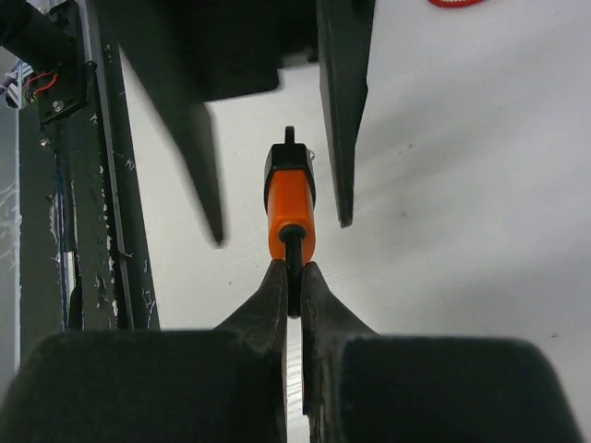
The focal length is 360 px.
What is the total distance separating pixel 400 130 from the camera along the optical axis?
12.30 inches

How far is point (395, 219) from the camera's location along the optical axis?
0.292 m

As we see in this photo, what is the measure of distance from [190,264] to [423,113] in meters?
0.250

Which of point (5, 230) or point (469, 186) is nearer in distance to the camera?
point (469, 186)

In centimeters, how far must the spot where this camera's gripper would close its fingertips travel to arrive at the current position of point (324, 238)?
15.8

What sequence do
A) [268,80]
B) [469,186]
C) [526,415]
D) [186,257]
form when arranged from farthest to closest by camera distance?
[186,257] → [469,186] → [268,80] → [526,415]

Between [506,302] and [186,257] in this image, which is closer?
[506,302]

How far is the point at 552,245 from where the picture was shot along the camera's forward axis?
0.252m

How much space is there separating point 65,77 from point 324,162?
381 millimetres

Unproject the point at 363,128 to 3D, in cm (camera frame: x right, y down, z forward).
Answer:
(5.8, -8.7, 32.4)

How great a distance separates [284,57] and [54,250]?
1.172 ft

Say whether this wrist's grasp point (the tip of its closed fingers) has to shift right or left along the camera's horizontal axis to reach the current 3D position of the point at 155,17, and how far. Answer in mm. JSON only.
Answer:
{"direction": "left", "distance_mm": 47}

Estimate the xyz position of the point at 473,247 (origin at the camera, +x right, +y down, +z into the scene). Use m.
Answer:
(0.130, 0.016, 0.268)

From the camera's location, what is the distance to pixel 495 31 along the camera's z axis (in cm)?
31.2

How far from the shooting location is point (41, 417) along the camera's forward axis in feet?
0.098

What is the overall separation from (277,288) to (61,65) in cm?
53.0

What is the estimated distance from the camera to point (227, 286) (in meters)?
0.321

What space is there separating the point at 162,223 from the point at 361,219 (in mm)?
200

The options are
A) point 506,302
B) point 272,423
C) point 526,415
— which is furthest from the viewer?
point 506,302

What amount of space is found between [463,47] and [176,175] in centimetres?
29.8

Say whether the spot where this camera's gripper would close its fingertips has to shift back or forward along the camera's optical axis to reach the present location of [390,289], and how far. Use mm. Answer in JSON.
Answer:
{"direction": "forward", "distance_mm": 128}

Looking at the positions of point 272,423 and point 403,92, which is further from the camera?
point 403,92

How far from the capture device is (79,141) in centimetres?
43.4

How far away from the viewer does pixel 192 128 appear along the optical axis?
0.454 feet

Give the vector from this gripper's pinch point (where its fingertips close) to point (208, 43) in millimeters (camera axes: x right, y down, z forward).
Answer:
(-38, -96, 4)

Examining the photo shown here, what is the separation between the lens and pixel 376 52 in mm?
343

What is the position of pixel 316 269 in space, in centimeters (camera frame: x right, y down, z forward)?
(0.6, 1.6, 13.1)
